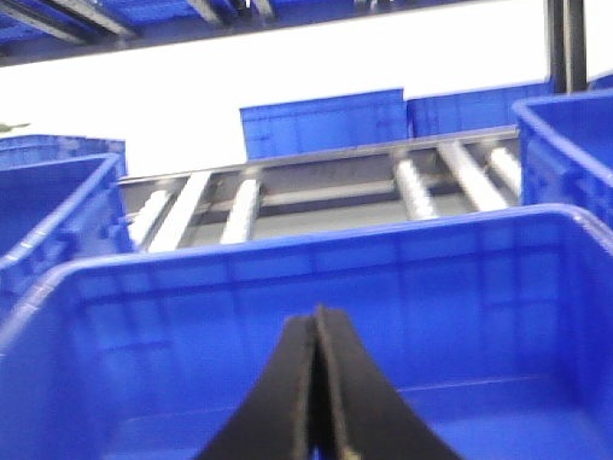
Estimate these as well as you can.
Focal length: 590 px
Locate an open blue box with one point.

(345, 283)

